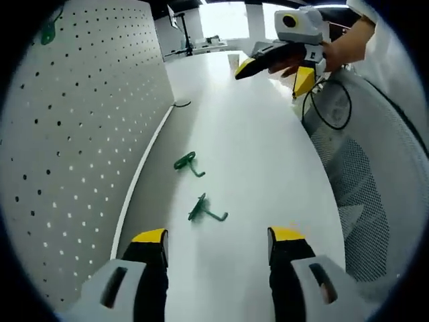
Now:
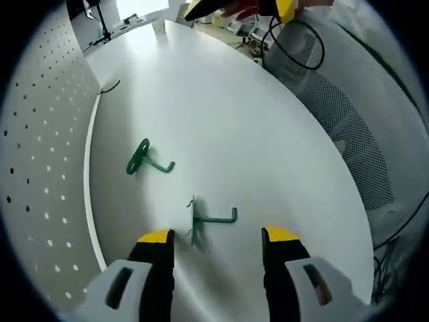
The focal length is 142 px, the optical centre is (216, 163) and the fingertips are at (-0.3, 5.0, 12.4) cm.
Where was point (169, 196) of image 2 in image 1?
[192, 190]
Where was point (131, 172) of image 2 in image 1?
[176, 167]
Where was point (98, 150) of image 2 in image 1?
[158, 146]
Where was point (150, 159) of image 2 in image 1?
[191, 165]
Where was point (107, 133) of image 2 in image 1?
[169, 137]
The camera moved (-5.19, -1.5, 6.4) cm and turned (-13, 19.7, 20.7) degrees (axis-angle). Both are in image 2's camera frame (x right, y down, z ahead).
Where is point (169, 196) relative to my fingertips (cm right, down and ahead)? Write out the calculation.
Match in image 1: (192, 190)
Lens distortion: small
Without the rotation = (192, 190) rotated by (13, -19.7, -20.7) degrees = (146, 176)
Disparity in x = 146 − 169 = -23 px
Pixels from centre = 146 − 216 = -70 px
Depth = (focal length × move right − pixels from centre × move ahead) ÷ disparity = (142 × (-5.19) − (-70) × 6.4) ÷ (-23) = (-736.98 − (-448)) ÷ (-23) = -288.98 ÷ (-23) = 12.6 cm
Right of the camera ≈ -4.4 cm
Down from the camera ≈ 3.0 cm
Offset = (right, down, depth) − fingertips = (-4.4, 3.0, 12.6) − (-0.3, 5.0, 12.4) = (-4.1, -2.0, 0.2) cm
Would the fingertips close on that exact spot? no
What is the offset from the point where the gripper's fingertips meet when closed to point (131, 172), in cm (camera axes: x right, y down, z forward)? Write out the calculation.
Match in image 1: (176, 167)
Lens distortion: too large to triangulate
Estimated depth ≈ 13.7 cm
Right of the camera ≈ -9.4 cm
Down from the camera ≈ 0.9 cm
Offset = (right, down, depth) − fingertips = (-9.4, 0.9, 13.7) − (-0.3, 5.0, 12.4) = (-9.1, -4.1, 1.3) cm
Would the fingertips close on that exact spot? no
